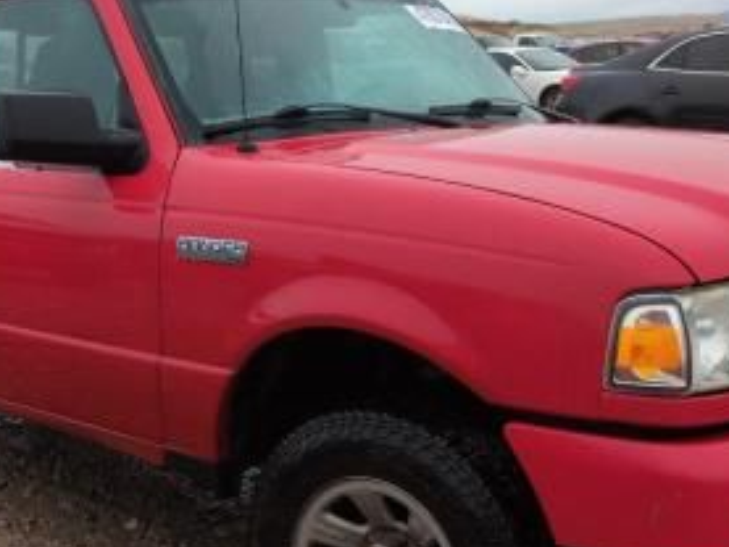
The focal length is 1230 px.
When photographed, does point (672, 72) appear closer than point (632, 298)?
No

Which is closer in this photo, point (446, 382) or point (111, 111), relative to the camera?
point (446, 382)

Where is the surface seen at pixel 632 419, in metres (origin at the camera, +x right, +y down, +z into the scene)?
(0.51, 0.28, 2.37)

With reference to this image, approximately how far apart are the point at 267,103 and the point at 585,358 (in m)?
1.37

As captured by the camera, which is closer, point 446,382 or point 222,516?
point 446,382

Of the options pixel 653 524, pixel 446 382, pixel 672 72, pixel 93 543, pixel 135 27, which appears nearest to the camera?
pixel 653 524

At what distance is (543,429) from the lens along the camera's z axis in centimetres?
245

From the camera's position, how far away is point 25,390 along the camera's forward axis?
3674mm

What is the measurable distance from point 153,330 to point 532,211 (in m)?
1.14

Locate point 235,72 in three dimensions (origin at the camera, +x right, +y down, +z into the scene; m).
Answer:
(-0.36, -0.56, 3.43)

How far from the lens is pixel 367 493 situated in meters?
2.80

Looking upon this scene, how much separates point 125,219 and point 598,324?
1.38m

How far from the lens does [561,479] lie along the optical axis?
2421mm

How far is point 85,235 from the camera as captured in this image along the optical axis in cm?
331

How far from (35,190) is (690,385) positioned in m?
1.97

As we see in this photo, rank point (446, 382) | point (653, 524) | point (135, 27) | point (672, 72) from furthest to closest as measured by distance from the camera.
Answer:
point (672, 72), point (135, 27), point (446, 382), point (653, 524)

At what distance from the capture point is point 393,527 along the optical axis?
279 cm

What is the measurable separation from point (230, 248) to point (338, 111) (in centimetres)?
69

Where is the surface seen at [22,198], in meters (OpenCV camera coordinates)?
(-0.99, -0.22, 3.51)

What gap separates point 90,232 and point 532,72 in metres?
19.2

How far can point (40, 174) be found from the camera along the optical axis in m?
3.47

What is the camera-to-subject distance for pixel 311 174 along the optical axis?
2.89m

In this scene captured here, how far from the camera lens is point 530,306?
2.45 m
